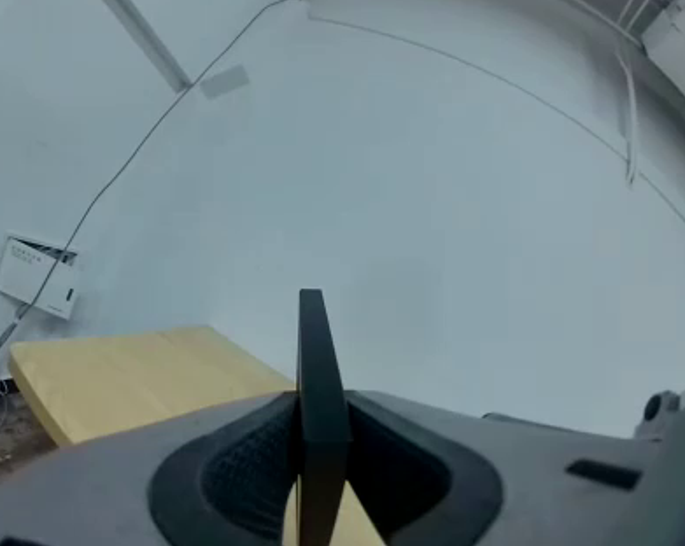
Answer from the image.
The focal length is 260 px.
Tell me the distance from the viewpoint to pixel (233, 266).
81.1 cm
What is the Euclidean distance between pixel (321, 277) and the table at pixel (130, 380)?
56.7 cm
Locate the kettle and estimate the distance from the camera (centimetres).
no kettle in view
